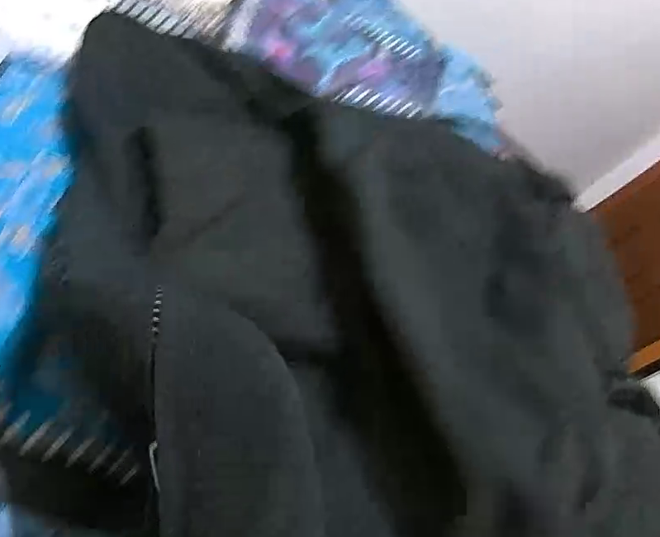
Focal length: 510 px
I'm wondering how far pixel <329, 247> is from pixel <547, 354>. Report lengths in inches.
5 in
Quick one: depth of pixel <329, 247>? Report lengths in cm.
27 cm
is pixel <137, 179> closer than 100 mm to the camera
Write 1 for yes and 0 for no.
0
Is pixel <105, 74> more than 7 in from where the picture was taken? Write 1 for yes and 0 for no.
1
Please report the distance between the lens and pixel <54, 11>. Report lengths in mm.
330 mm
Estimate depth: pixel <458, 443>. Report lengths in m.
0.19 m
